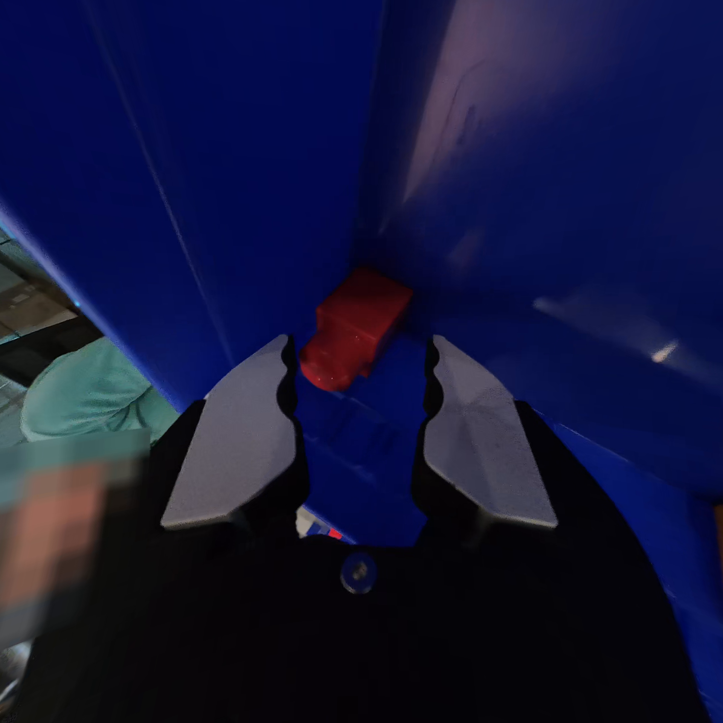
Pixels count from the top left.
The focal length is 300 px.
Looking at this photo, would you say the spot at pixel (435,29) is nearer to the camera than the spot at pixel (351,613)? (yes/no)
No
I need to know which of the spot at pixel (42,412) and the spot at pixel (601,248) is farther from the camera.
Of the spot at pixel (42,412) and the spot at pixel (601,248), the one sitting further away is the spot at pixel (42,412).
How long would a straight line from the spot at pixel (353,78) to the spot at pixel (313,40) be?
The spot at pixel (353,78) and the spot at pixel (313,40) sit about 2.0 centimeters from each other.
